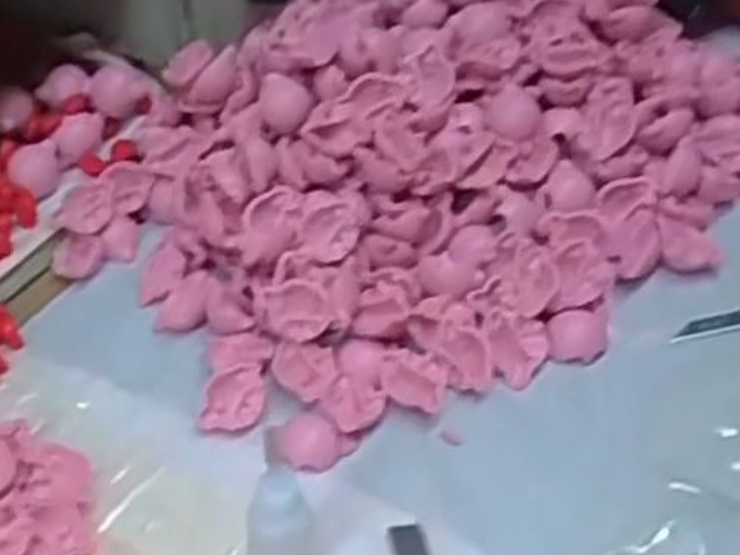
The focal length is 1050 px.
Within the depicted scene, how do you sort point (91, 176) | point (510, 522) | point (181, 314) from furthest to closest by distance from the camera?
point (91, 176) → point (181, 314) → point (510, 522)

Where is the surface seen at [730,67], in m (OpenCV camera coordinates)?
(0.205, -0.120, 0.657)

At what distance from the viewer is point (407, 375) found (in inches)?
19.45

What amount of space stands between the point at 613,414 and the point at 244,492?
0.17 m

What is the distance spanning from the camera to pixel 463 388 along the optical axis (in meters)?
0.49

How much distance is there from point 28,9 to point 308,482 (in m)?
0.38

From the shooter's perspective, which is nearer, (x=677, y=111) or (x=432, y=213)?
(x=432, y=213)

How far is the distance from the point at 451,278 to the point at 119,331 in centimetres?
17.2

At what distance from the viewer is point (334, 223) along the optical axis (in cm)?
53.2

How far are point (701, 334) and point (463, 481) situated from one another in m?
0.14

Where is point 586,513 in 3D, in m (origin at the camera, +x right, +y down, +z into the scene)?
(0.090, 0.100, 0.455)

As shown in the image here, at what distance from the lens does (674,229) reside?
1.842 ft

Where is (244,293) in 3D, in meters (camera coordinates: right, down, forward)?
(-0.063, 0.008, 0.522)

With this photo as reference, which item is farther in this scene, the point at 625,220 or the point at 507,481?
the point at 625,220

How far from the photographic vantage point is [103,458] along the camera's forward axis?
1.539 ft

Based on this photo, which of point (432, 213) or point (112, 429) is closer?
point (112, 429)

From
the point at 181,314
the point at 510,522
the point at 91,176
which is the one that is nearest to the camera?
the point at 510,522

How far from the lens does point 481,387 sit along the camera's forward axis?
19.51 inches

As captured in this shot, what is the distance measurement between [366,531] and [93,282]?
217mm

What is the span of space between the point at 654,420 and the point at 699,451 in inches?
0.91

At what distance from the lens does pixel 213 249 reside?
1.802ft

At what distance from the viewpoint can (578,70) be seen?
2.000ft

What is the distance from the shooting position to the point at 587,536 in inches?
17.44
